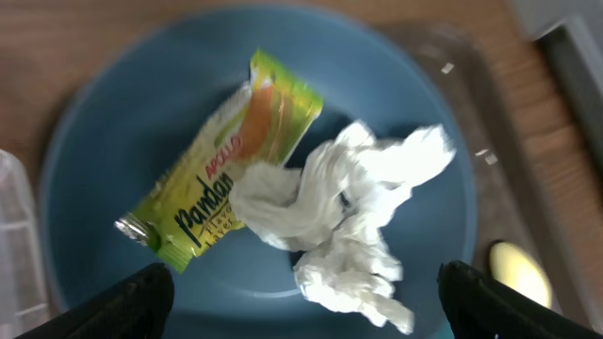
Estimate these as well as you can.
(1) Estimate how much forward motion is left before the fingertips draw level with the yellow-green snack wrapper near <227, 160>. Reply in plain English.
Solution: The gripper's remaining advance to be level with the yellow-green snack wrapper near <227, 160> is 3.6in.
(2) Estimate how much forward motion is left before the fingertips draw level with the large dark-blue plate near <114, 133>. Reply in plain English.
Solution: The gripper's remaining advance to be level with the large dark-blue plate near <114, 133> is 3.0in.
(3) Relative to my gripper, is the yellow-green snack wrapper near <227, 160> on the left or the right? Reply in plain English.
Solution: Measured against the claw, the yellow-green snack wrapper near <227, 160> lies left.
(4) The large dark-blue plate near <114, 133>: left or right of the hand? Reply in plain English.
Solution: In this image, the large dark-blue plate near <114, 133> sits on the gripper's left.
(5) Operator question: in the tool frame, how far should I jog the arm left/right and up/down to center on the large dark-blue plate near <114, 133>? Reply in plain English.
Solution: To center the large dark-blue plate near <114, 133> on the tool axis, the gripper moves 3.7in to the left and 0.8in up.
